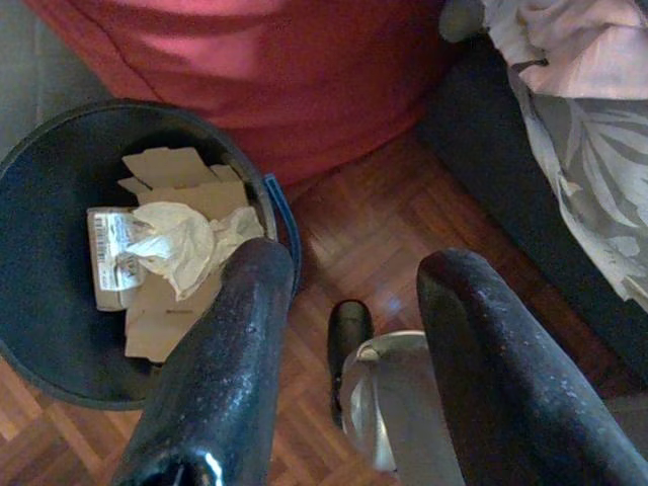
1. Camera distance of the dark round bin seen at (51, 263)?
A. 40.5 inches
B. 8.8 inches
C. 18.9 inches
C. 18.9 inches
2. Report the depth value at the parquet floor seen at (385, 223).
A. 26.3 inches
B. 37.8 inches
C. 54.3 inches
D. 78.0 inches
A. 26.3 inches
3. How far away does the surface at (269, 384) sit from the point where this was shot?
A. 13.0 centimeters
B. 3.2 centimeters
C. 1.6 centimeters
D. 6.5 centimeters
D. 6.5 centimeters
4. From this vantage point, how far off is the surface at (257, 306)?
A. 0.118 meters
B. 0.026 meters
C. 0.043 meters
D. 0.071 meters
D. 0.071 meters
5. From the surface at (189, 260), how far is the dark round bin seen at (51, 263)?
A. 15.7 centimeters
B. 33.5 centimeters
A. 15.7 centimeters
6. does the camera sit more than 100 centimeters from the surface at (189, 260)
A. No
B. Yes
A. No
